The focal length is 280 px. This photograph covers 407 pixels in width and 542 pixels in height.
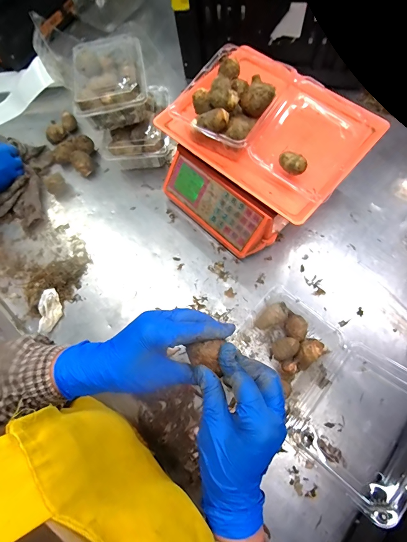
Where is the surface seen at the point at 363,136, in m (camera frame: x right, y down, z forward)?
(0.237, -0.199, 0.416)

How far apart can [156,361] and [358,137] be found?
0.42 m

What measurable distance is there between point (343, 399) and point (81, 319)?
17.47 inches

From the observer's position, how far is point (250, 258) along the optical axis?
50.8 cm

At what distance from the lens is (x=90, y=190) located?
57.4cm

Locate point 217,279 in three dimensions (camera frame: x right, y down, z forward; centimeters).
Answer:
(2.4, 1.5, 49.8)

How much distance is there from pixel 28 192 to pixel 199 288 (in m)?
0.39

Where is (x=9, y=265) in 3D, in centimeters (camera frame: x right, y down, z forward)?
(-36.2, -1.1, 52.5)

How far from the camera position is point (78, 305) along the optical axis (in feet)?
1.64

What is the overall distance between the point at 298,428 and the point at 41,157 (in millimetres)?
697

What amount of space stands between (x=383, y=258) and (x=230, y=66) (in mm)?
401

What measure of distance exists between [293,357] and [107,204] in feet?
1.45

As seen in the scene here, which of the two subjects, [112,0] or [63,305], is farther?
[112,0]

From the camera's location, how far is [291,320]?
17.29 inches

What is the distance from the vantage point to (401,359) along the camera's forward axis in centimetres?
43.1

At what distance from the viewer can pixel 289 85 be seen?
424mm

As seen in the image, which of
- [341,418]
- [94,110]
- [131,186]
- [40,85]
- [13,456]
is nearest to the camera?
[13,456]

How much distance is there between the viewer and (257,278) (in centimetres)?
49.3

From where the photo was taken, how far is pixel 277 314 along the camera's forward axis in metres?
0.44

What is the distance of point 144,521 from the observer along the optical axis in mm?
192

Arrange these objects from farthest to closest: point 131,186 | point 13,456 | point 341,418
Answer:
point 131,186
point 341,418
point 13,456

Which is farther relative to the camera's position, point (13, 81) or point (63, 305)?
point (13, 81)

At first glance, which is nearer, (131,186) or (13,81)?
(131,186)
